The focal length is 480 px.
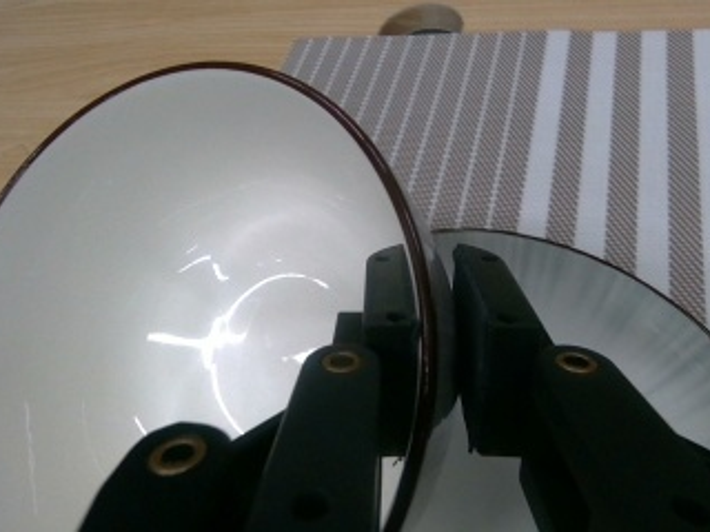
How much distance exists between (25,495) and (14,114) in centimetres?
29.4

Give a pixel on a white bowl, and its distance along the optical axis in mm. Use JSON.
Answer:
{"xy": [169, 300], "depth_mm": 180}

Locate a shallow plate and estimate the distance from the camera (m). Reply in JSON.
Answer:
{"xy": [624, 333], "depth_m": 0.145}

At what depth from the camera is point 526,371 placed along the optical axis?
74 millimetres

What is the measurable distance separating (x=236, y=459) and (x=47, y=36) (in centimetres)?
44.6

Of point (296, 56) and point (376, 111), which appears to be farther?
point (296, 56)

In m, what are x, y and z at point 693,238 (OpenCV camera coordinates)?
(0.128, -0.011, 0.174)

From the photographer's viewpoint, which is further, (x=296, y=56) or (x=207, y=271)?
(x=296, y=56)

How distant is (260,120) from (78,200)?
2.98 inches

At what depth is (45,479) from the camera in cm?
15.4

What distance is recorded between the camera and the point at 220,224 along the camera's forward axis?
17.2 centimetres

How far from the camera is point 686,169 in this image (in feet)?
0.620

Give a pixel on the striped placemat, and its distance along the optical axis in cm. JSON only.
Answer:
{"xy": [633, 134], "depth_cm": 20.4}

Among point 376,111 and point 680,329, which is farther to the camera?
point 376,111

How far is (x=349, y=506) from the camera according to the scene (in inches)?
1.89

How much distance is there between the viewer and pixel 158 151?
153 mm

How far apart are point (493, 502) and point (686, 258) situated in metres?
0.114

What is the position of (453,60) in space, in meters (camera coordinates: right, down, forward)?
(0.054, -0.111, 0.257)

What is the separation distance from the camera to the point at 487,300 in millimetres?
81

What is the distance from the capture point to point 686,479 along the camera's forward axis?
0.048 m
